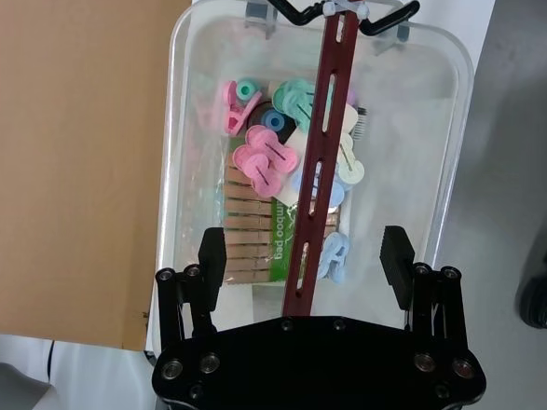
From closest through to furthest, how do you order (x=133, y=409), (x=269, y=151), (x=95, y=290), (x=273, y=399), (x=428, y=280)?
(x=273, y=399) < (x=428, y=280) < (x=269, y=151) < (x=95, y=290) < (x=133, y=409)

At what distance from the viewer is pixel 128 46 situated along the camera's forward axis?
1.277ft

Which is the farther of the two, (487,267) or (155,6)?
(487,267)

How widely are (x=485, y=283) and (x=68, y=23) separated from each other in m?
1.238

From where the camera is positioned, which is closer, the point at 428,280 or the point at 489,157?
the point at 428,280

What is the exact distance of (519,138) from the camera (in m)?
0.998

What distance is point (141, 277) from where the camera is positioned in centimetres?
44.9

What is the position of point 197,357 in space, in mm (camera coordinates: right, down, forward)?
(-23, 47, 113)

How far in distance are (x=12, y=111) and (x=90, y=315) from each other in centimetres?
25.3

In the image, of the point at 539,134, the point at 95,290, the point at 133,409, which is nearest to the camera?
the point at 95,290

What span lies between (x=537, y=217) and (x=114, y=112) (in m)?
1.178

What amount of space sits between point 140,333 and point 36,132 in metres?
0.267

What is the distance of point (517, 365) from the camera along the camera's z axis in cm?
120.9

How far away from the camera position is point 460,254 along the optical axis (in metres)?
1.100

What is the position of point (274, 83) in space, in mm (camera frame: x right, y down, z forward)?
(1, -122, 364)

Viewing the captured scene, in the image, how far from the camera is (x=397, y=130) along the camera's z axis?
36.1 centimetres

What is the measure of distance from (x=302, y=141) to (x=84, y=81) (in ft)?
0.816

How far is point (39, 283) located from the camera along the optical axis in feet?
1.459

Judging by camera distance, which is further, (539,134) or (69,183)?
(539,134)

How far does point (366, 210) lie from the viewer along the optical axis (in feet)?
1.292

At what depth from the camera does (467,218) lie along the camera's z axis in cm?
106.5

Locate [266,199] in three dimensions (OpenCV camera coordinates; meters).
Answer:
(-0.006, -0.005, 0.374)

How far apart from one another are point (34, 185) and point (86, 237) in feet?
0.267
